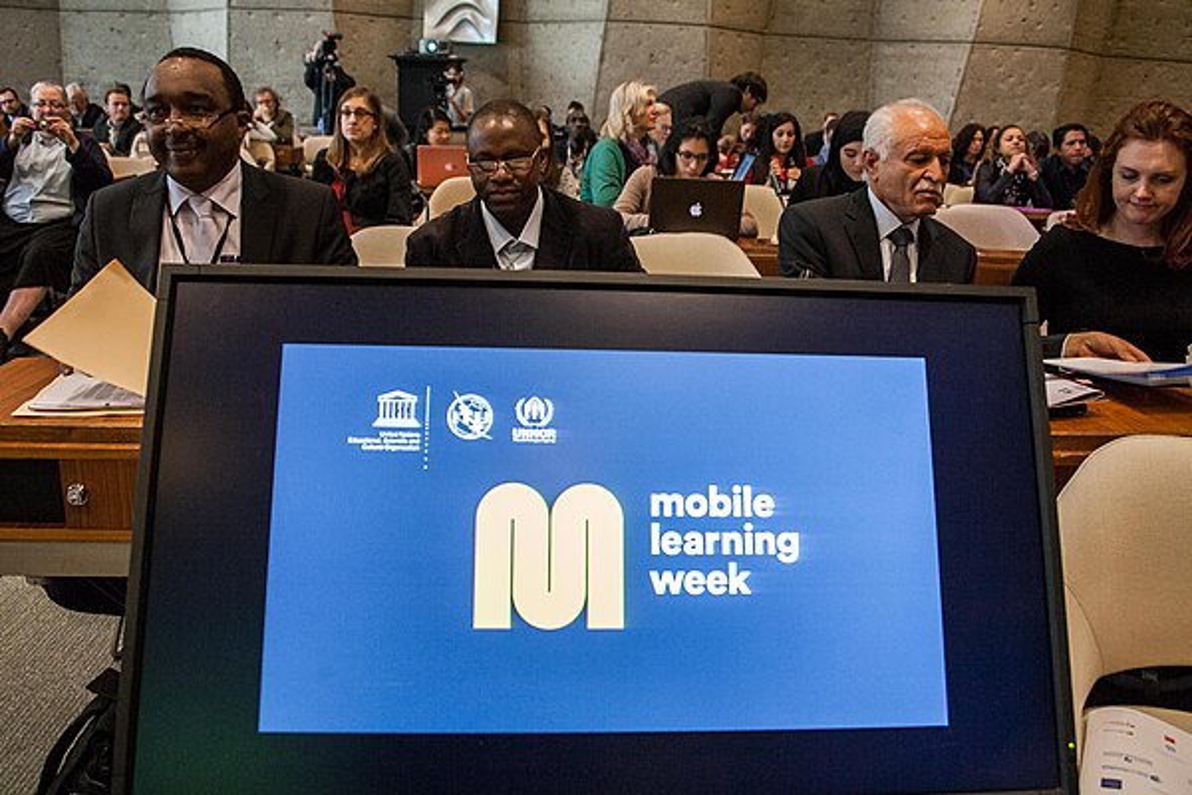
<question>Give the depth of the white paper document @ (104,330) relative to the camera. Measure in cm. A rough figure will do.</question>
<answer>It's about 311 centimetres away.</answer>
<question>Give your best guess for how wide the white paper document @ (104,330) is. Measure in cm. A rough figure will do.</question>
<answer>roughly 22 centimetres</answer>
